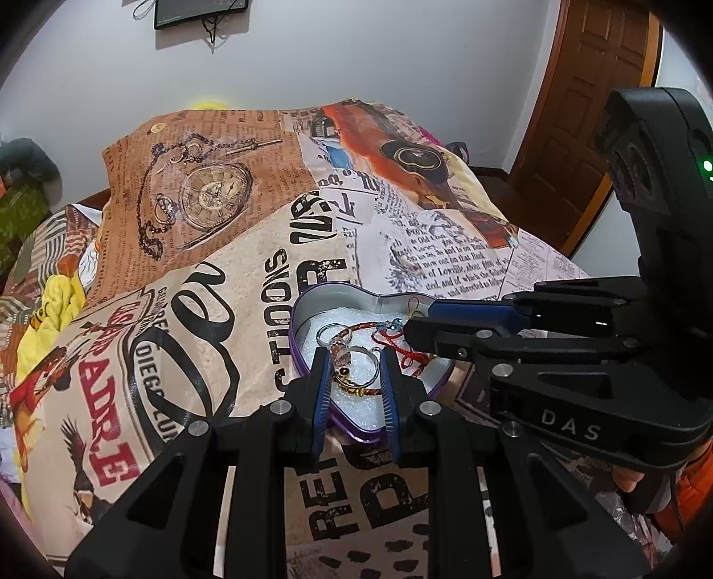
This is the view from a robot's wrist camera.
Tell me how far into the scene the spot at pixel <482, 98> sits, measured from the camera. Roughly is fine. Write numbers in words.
fifty-two inches
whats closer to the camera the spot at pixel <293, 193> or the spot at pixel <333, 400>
the spot at pixel <333, 400>
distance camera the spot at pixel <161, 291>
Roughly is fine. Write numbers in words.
ten inches
